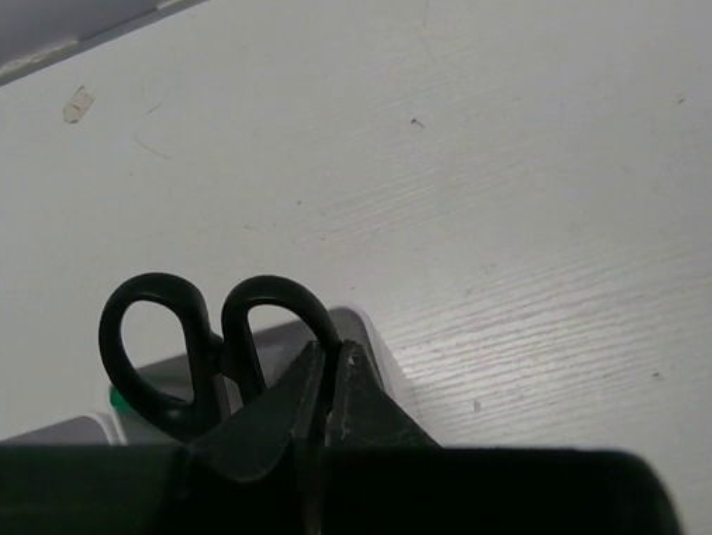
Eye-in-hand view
Is the spot at pixel x=417, y=262 more distant from the camera than 5.2 inches?
A) No
B) Yes
Answer: B) Yes
I'm wondering how far the spot at pixel x=11, y=214 is from the spot at pixel x=199, y=187.
A) 3 inches
B) 2 inches
C) 6 inches
D) 11 inches
Answer: C) 6 inches
Looking at this photo, would you say the spot at pixel x=455, y=438 is nearer to the camera than the spot at pixel x=448, y=110?
A) Yes
B) No
Answer: A) Yes
Compute the depth of the spot at pixel x=199, y=187 in camera coordinates.
A) 5 inches
B) 15 inches
C) 8 inches
Answer: B) 15 inches
Find the distance between the spot at pixel x=228, y=213 and the camera.
A) 6 inches
B) 14 inches
C) 9 inches
D) 22 inches
Answer: B) 14 inches
In this photo, does the spot at pixel x=387, y=111 lie less than 6 inches from the point the shot was taken from?
A) No
B) Yes
Answer: A) No
